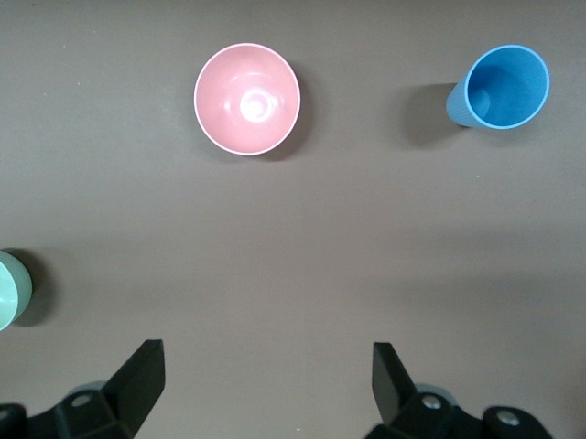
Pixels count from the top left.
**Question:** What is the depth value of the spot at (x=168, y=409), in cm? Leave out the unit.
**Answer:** 58.7

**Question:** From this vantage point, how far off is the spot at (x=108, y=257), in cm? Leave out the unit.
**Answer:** 55.7

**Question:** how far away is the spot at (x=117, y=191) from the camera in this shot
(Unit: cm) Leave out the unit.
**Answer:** 53.8

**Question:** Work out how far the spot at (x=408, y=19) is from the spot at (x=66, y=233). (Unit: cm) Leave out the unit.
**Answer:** 59.4

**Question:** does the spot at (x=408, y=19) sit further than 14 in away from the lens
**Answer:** Yes.

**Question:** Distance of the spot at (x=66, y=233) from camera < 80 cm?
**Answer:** Yes.

